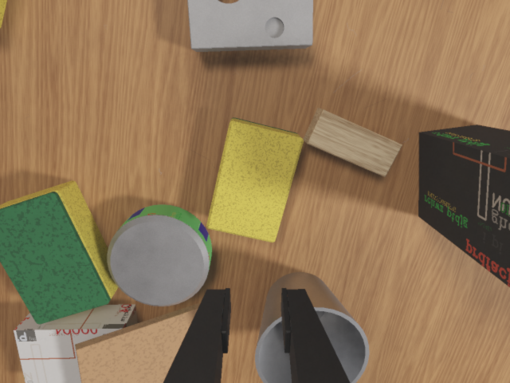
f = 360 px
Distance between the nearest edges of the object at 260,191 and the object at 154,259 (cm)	0.9
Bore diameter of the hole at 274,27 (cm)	1.4
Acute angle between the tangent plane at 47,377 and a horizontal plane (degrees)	0
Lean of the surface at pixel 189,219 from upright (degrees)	0
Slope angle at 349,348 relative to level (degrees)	80
